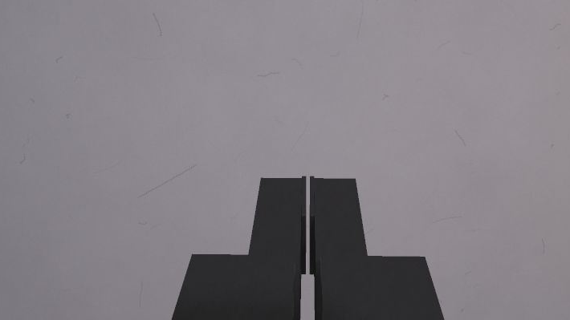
the surface at [164, 204] left/right from fingers ... Left: 72 mm
Image-frame vertical shift to point the fingers at the surface at [43, 245] ... Down
the surface at [43, 245] sideways distance from gripper ... Left: 132 mm
the surface at [164, 204] distance along gripper axis ... 73 mm
